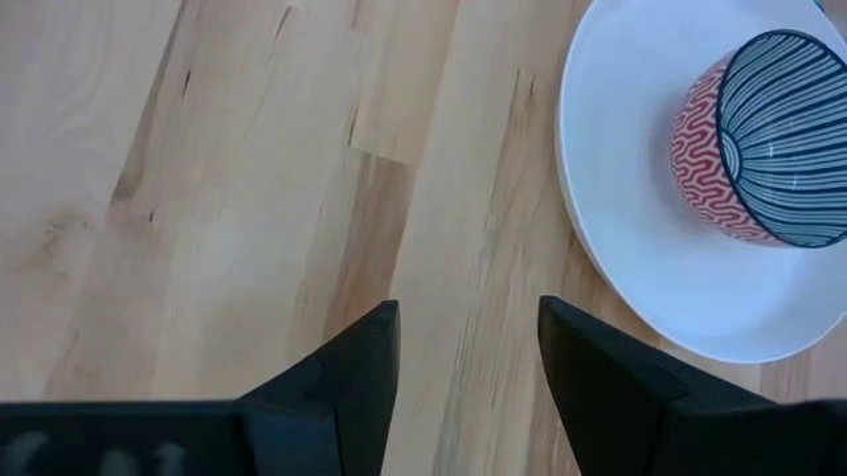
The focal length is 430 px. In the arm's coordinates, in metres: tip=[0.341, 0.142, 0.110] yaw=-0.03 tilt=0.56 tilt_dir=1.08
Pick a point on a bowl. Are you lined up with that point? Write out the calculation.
Bowl: pixel (760, 123)
Spot straight below the gripper: (388, 311)
Gap right in the picture ≈ 0.238 m
Gap up in the picture ≈ 0.118 m
Picture right, in the arm's axes = (cos(yaw), sin(yaw)) = (cos(-0.03), sin(-0.03)) = (1.000, -0.030)
Picture up, in the arm's axes = (-sin(yaw), cos(yaw)) = (0.030, 1.000)
Move = gap right · picture right + gap up · picture up = 0.238 · (1.000, -0.030) + 0.118 · (0.030, 1.000) = (0.242, 0.111) m
New position = tip + move = (0.341, 0.142) + (0.242, 0.111) = (0.583, 0.253) m
Length of the move = √(0.242² + 0.111²) = 0.266 m
Lined up (within 0.02 m)? 0.266 ≥ 0.02, so no
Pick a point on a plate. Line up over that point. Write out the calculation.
Plate: pixel (745, 302)
Spot straight below the gripper: (388, 311)
Gap right in the picture ≈ 0.242 m
Gap up in the picture ≈ 0.003 m
Picture right, in the arm's axes = (cos(yaw), sin(yaw)) = (cos(-0.03), sin(-0.03)) = (1.000, -0.030)
Picture up, in the arm's axes = (-sin(yaw), cos(yaw)) = (0.030, 1.000)
Move = gap right · picture right + gap up · picture up = 0.242 · (1.000, -0.030) + 0.003 · (0.030, 1.000) = (0.242, -0.004) m
New position = tip + move = (0.341, 0.142) + (0.242, -0.004) = (0.583, 0.138) m
Length of the move = √(0.242² + (-0.004)²) = 0.242 m
Already lined up (within 0.02 m)? 0.242 ≥ 0.02, so no
